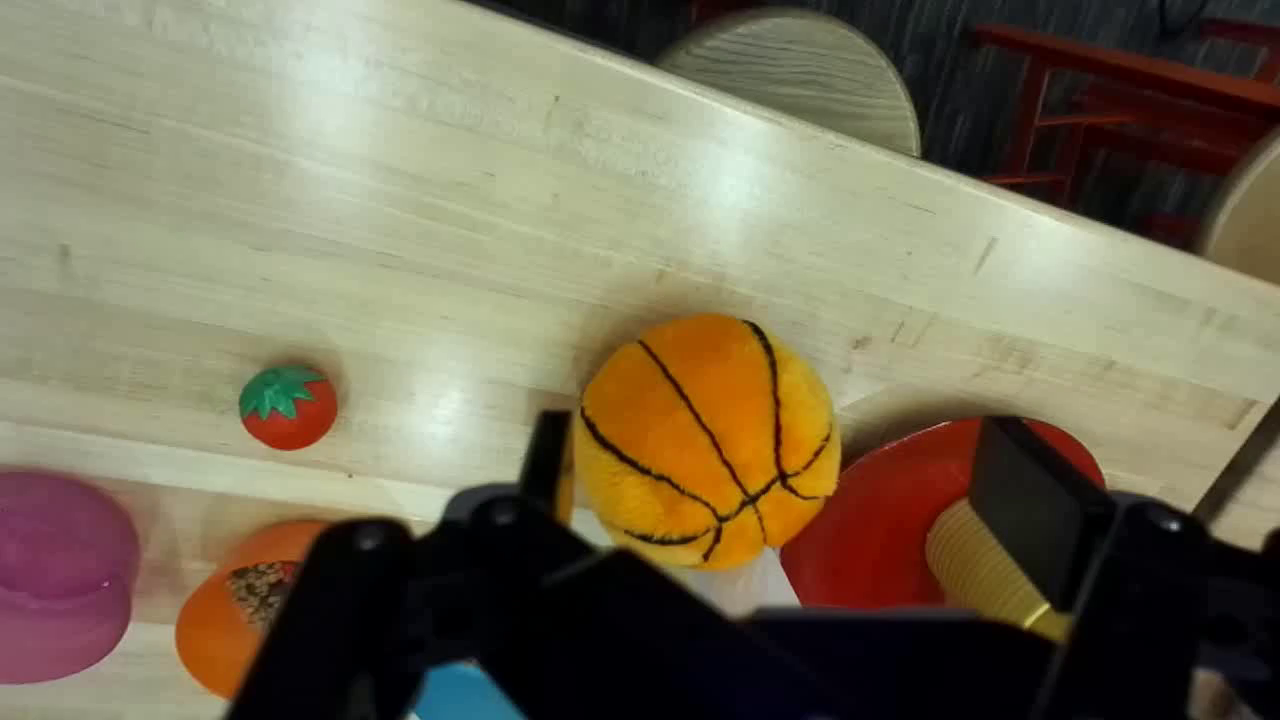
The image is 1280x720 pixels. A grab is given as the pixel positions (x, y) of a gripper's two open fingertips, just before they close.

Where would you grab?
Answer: [[229, 369], [357, 415]]

